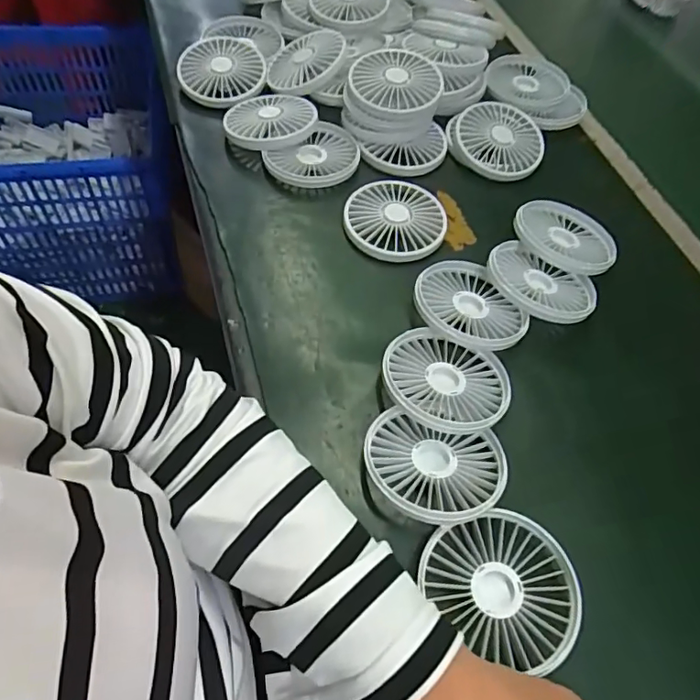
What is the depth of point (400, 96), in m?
0.48
